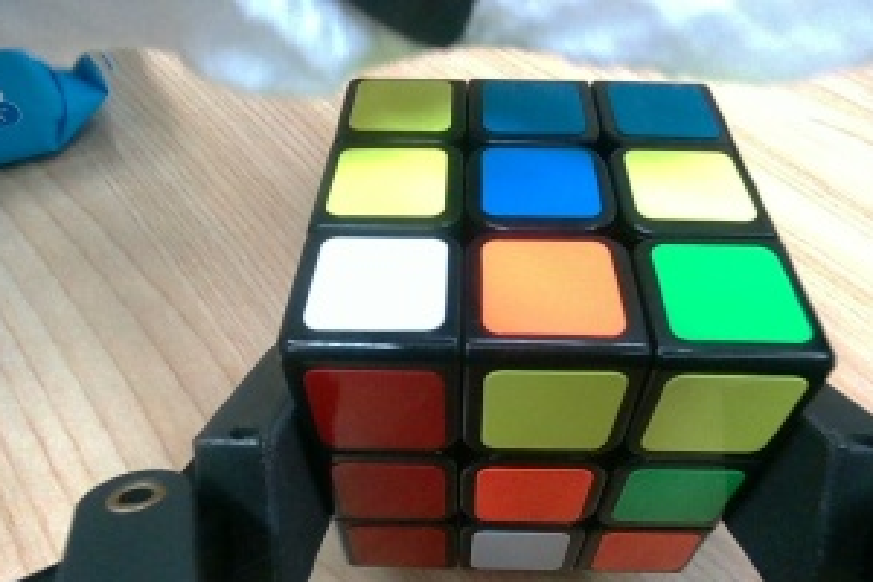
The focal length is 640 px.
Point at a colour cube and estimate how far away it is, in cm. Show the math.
Location: (557, 356)
Edges: (286, 322), (819, 330)
Apparent size = sqrt((819 - 286)^2 + (330 - 322)^2) = 533 px
Physical size: about 4.9 cm
Depth = focal length * physical size / apparent size = 640 * 4.9 / 533 = 5.9 cm
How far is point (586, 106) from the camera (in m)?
0.083
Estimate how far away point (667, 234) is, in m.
0.066
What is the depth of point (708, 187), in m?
0.071
